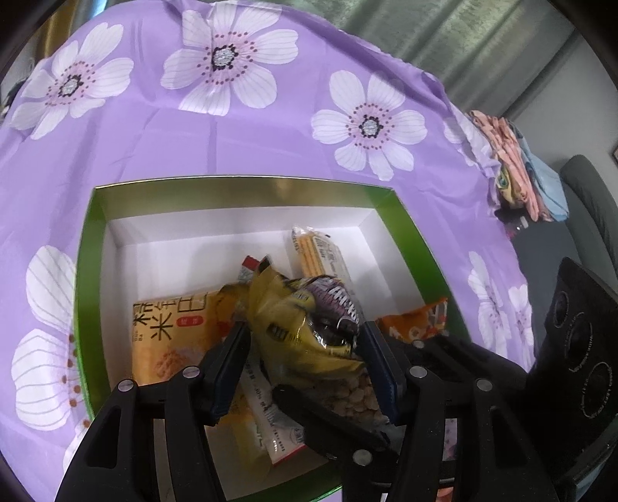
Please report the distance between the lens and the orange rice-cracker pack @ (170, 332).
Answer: Approximately 11.5 centimetres.
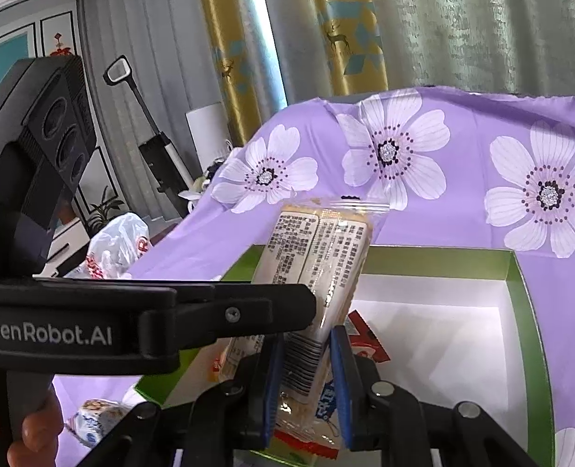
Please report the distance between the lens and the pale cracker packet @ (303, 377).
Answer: Approximately 10.8 centimetres.
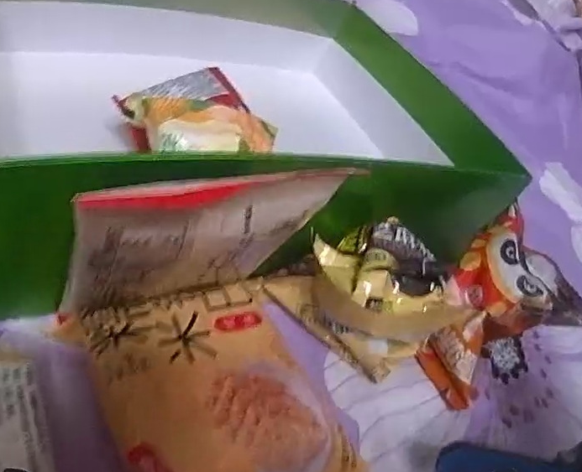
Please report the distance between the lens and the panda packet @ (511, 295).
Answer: Approximately 20.6 centimetres.
